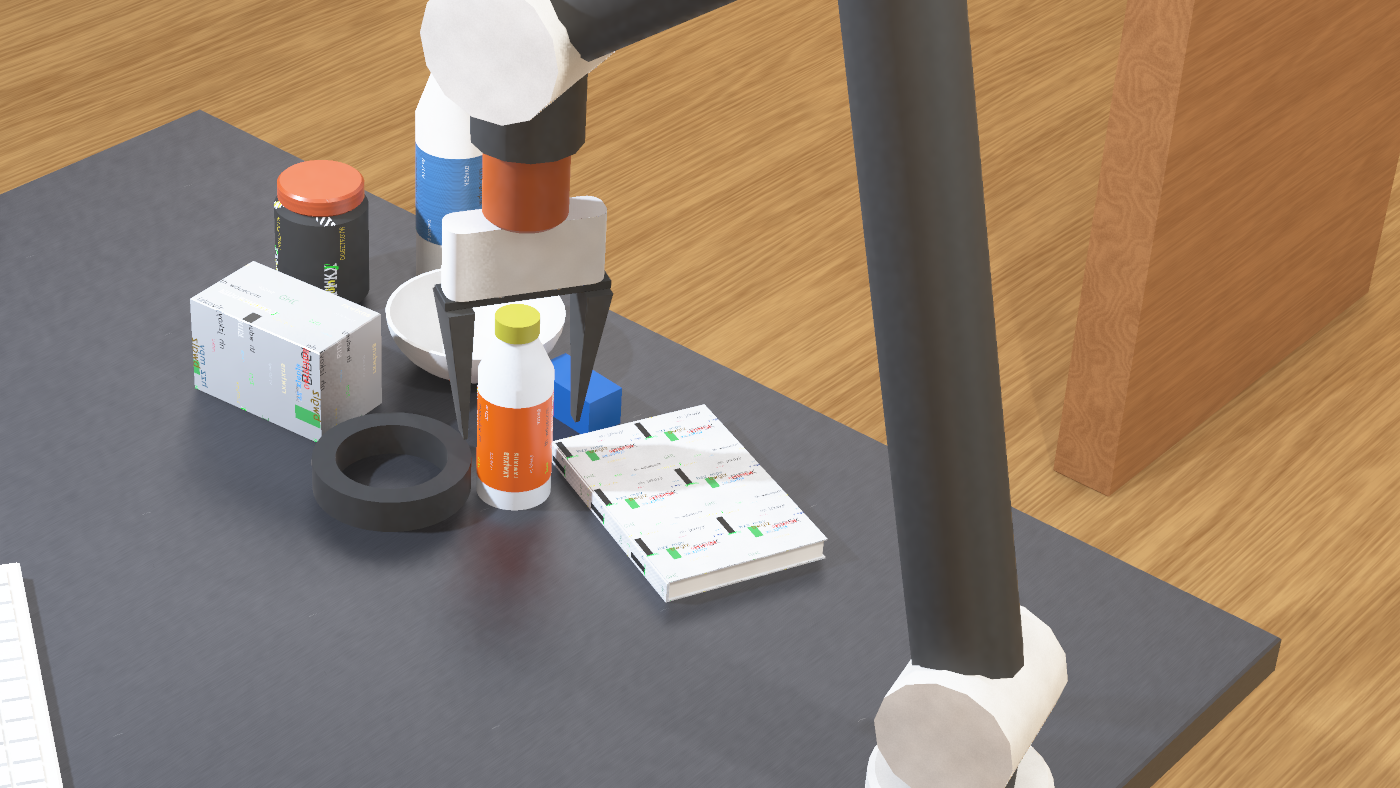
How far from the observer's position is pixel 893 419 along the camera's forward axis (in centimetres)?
142.1

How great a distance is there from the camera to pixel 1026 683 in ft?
4.916

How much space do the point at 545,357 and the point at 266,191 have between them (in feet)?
1.573

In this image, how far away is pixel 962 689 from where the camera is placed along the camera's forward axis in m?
1.469

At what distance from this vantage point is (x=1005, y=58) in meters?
4.054

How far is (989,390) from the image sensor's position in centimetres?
141.0

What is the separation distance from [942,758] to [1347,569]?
1.620 metres

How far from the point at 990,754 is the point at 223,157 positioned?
0.987 m

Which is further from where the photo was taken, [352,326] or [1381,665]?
[1381,665]

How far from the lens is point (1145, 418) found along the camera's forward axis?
3086 millimetres

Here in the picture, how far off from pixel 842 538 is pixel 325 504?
34.8 cm

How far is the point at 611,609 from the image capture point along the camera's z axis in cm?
172.3

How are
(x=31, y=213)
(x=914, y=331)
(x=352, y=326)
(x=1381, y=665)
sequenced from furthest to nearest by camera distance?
(x=1381, y=665) → (x=31, y=213) → (x=352, y=326) → (x=914, y=331)

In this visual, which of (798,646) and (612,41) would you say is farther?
(798,646)

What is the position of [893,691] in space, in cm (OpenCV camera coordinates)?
(10.8, 16.6, 149.1)

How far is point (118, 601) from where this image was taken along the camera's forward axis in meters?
1.701

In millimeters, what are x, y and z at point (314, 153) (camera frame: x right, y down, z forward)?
(-530, -331, 3679)
